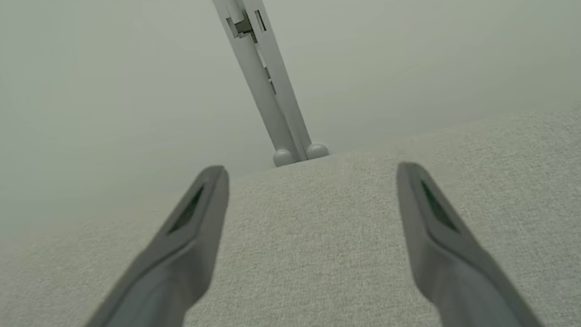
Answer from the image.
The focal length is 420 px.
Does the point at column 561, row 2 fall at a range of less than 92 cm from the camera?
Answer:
yes
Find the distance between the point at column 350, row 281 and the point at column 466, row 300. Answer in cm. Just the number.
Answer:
22.7
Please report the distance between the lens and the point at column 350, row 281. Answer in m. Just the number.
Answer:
0.294
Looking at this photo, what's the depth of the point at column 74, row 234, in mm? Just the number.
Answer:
513
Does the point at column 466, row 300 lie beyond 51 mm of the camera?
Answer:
yes
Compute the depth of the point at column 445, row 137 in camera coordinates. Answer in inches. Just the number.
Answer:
16.8
